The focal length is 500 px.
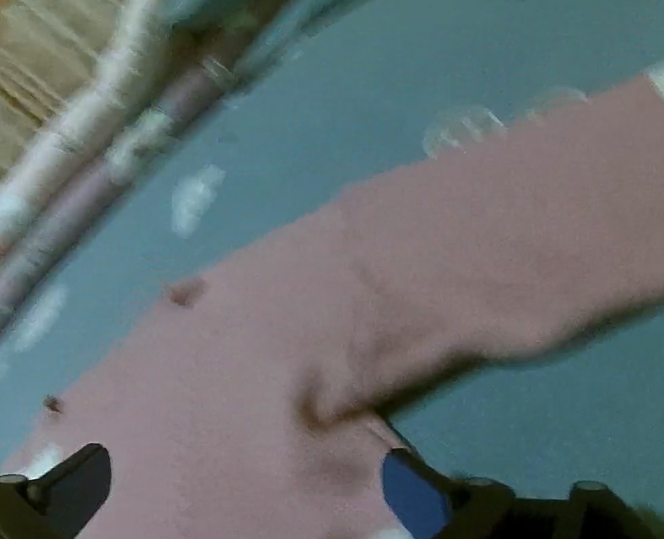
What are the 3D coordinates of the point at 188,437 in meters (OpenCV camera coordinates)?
(-0.075, 0.088, 0.248)

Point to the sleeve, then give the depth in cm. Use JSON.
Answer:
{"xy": [536, 251], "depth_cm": 18.1}

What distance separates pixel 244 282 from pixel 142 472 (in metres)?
0.13

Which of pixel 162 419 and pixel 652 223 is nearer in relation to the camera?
pixel 652 223

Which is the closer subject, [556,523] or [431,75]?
[556,523]

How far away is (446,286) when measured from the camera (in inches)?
7.64

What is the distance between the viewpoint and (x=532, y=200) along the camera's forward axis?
0.654 feet

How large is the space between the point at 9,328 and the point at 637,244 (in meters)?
1.05

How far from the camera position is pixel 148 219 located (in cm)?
61.7

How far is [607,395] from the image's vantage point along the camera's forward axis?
0.442ft

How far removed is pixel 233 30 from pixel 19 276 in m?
0.65

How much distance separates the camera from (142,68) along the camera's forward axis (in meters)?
0.78

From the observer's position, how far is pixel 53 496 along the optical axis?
0.09m

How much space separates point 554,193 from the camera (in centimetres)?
19.4

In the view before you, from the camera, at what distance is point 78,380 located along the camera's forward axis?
1.343 ft

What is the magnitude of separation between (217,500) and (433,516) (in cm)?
13.4

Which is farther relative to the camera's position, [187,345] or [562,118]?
[187,345]

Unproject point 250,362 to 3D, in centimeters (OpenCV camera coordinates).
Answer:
(-4.2, 4.7, 25.3)
